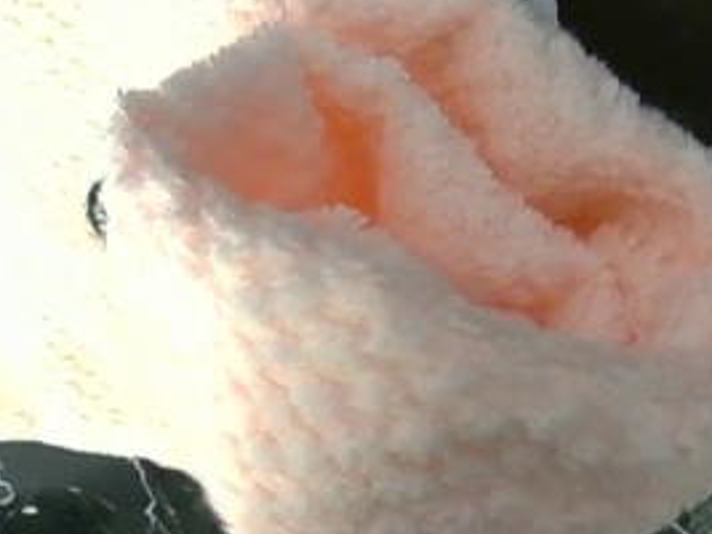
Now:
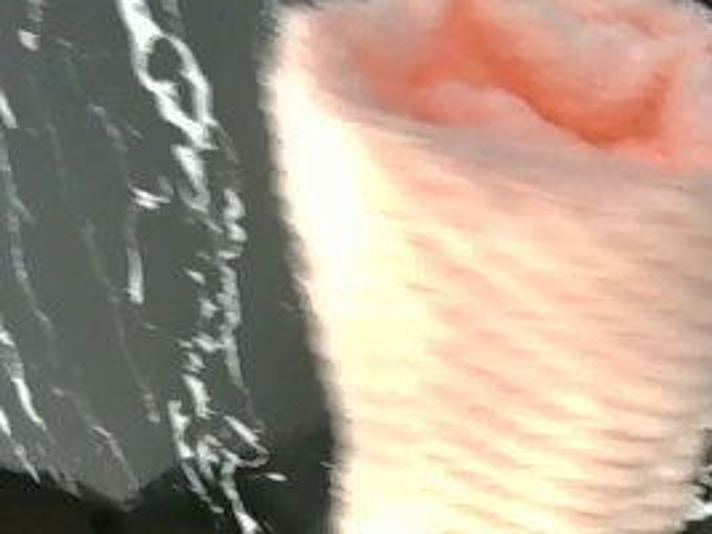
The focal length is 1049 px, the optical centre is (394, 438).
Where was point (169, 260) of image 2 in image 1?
out of view
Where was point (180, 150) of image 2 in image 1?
out of view
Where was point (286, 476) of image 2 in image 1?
[38, 508]
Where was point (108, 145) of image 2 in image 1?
out of view
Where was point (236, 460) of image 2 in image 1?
out of view
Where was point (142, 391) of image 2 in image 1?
out of view
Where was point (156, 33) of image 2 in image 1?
out of view
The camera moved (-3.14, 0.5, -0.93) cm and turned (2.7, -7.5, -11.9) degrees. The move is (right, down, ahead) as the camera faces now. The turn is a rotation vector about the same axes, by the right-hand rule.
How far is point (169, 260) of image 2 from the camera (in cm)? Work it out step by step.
Same point in image 1: out of view, so can't triangulate
Depth by eye ≈ 29.4 cm
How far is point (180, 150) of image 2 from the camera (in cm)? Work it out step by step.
Same point in image 1: out of view, so can't triangulate
Depth by eye ≈ 26.7 cm
